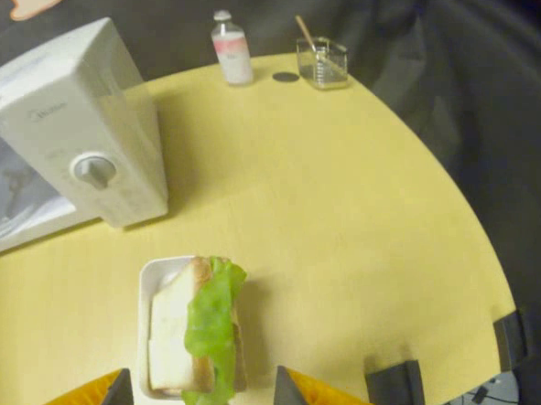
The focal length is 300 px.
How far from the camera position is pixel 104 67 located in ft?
0.763

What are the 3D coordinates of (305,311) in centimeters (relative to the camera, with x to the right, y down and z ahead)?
(4.2, 12.8, 29.1)

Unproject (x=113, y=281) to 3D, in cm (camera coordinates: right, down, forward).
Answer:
(-19.4, 10.8, 31.2)

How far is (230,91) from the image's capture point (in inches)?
21.56

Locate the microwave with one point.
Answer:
(16, 167)

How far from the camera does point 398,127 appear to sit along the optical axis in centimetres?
47.2

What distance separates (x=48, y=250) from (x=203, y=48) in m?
0.573

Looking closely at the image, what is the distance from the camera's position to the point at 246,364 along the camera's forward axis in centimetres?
25.5

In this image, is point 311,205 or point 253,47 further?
point 253,47

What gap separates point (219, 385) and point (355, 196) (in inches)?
12.07

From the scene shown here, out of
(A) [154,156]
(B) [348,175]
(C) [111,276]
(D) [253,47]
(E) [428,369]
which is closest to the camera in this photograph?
(E) [428,369]

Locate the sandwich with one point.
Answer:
(200,332)

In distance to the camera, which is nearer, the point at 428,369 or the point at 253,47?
the point at 428,369

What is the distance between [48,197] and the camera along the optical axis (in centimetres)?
33.9

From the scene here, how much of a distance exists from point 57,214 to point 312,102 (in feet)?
1.551

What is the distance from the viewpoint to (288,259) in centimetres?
32.9

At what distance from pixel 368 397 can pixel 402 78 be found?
894 mm

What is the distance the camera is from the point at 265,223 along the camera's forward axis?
0.359 meters

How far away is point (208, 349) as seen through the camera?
16.5 centimetres
